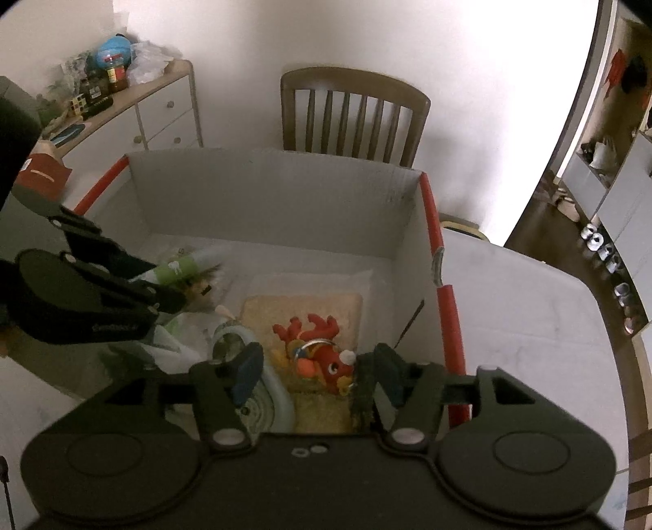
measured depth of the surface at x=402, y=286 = 23cm
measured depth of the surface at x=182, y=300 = 21cm
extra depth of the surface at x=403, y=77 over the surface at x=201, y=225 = 44cm
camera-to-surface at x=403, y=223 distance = 25cm
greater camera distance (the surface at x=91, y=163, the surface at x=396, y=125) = the surface at x=396, y=125
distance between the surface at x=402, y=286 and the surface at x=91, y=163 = 73cm
